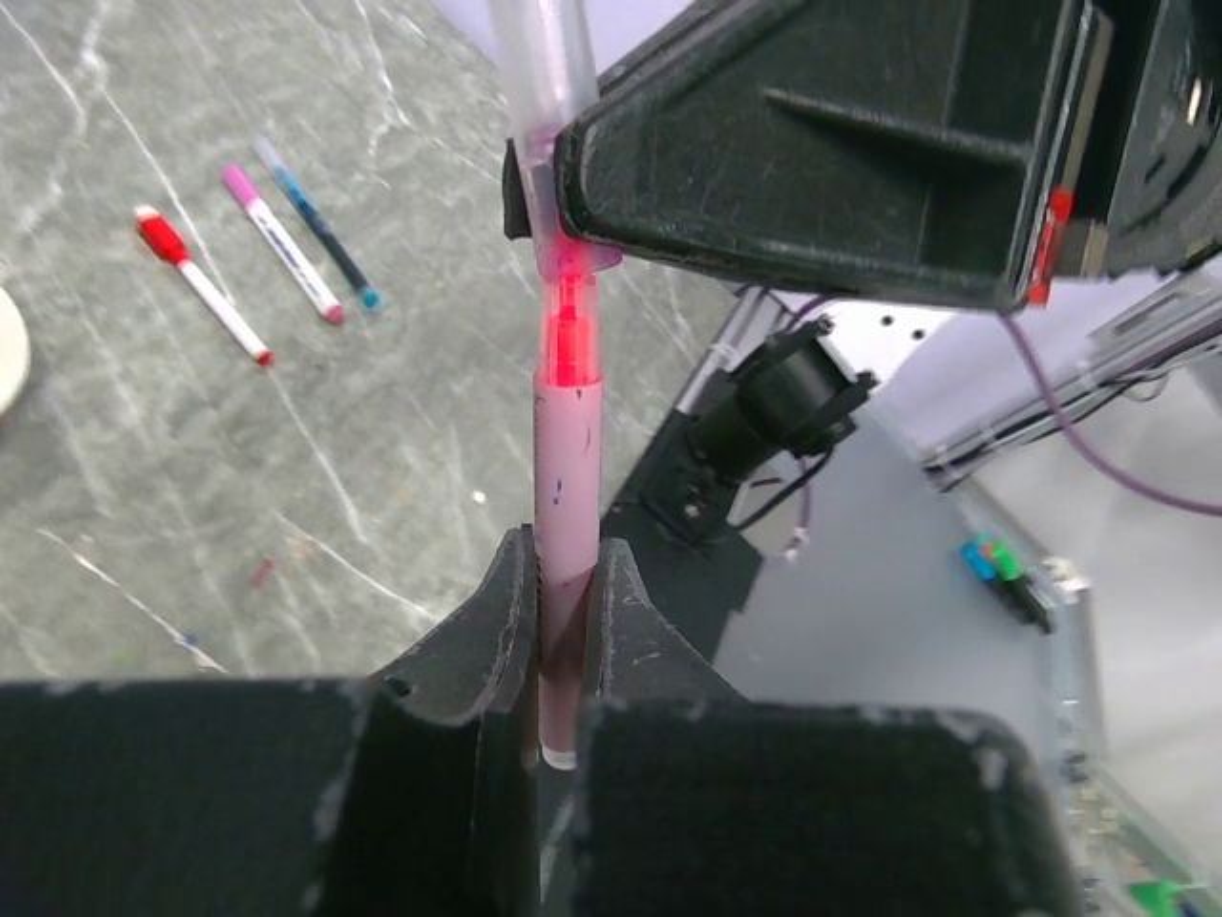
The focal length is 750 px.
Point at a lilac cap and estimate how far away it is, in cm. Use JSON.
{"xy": [235, 180], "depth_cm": 47.0}
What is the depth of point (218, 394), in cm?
39.9
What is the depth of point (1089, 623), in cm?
88.0
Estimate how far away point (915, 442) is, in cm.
84.6
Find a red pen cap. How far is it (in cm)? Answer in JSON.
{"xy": [155, 228], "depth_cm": 41.6}
